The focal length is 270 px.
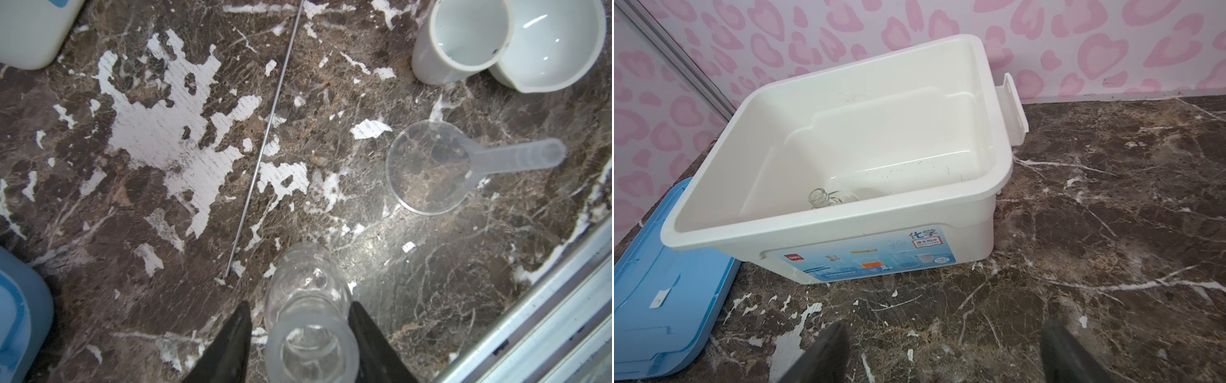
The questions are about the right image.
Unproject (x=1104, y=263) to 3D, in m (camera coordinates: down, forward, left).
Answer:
(0.077, 0.299, -0.213)

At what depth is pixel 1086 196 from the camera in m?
0.350

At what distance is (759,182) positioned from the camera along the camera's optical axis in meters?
0.369

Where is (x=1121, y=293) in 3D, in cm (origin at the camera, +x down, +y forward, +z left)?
(10.3, 27.9, -21.7)

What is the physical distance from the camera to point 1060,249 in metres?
0.322

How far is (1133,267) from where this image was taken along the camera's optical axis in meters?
0.289

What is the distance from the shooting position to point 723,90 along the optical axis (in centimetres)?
74.7

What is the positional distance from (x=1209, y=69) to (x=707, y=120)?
108.7cm

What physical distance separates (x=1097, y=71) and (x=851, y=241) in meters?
0.474

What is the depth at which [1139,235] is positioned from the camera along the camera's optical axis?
30.4 cm

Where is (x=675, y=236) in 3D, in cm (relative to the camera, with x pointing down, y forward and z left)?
(3.7, 26.2, 21.5)

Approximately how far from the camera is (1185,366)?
0.234 metres

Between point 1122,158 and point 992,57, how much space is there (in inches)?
10.45

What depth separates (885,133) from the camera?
1.427ft

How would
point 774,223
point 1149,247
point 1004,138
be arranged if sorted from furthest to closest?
point 1149,247, point 774,223, point 1004,138

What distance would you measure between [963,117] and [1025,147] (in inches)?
4.47

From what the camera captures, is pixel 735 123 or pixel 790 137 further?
pixel 790 137

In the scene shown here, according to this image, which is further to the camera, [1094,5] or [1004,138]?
[1094,5]

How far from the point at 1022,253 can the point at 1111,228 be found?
114 millimetres

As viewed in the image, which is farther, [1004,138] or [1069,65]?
[1069,65]

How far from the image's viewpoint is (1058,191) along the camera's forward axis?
36.5cm

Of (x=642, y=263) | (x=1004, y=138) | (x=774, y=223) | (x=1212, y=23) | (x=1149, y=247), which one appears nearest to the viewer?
(x=1004, y=138)

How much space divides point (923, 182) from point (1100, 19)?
0.359 metres
